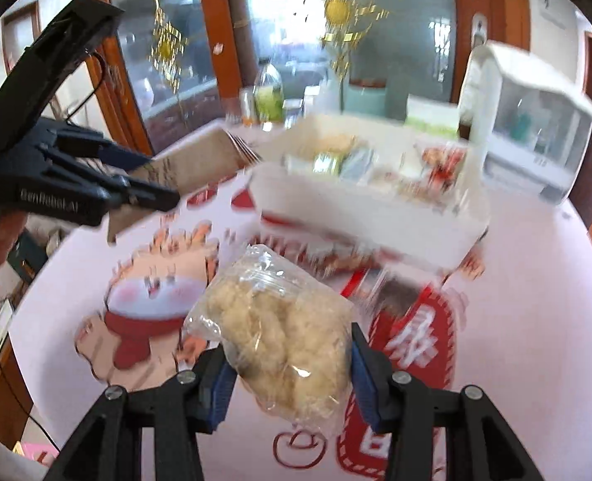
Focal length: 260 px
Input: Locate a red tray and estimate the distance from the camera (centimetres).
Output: No red tray in view, so I can't say.
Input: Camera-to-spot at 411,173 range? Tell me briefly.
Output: 42.6 cm.
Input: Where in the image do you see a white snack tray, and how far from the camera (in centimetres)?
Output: 375,217, 27.0 cm
